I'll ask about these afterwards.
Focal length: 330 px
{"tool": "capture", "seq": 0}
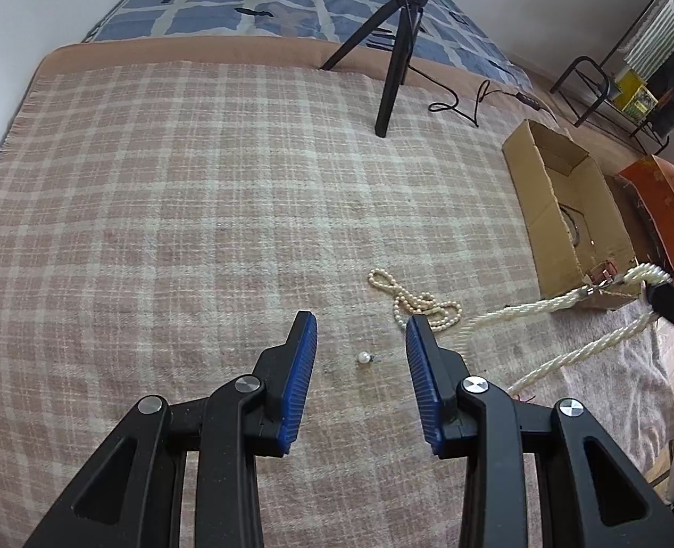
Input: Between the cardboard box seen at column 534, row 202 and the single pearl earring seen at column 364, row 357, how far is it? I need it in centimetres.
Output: 28.0
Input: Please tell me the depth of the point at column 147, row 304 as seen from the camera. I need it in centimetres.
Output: 21.5
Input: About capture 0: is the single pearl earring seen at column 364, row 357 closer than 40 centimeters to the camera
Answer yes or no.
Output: Yes.
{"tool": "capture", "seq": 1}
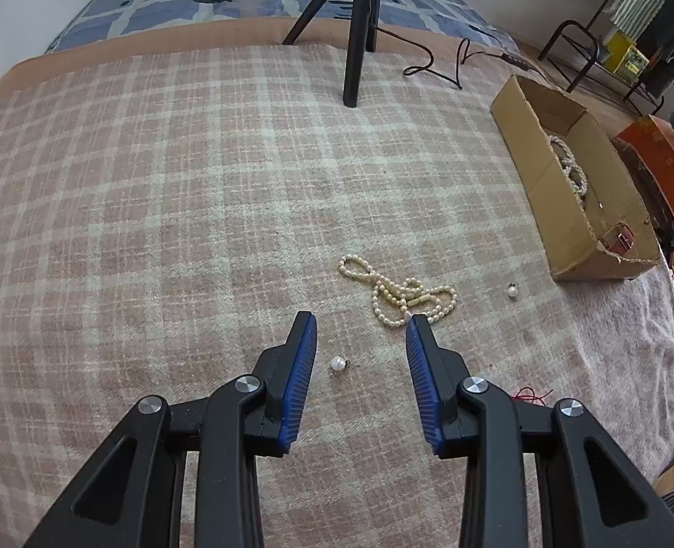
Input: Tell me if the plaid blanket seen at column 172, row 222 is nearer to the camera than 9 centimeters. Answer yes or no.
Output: No.
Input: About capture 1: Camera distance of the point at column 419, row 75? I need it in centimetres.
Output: 35.8
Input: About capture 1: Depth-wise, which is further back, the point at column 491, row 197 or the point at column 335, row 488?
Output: point at column 491, row 197
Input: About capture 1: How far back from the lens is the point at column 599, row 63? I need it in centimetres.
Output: 119.6
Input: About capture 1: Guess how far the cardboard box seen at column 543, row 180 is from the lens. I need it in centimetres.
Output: 27.1
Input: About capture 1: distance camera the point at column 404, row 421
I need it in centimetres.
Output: 19.5
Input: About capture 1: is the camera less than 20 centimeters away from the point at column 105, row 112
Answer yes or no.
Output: No.
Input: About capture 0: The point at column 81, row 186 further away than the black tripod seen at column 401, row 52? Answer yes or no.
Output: No.
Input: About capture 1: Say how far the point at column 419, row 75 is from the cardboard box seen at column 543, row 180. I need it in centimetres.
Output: 21.3
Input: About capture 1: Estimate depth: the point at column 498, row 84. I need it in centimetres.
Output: 40.5
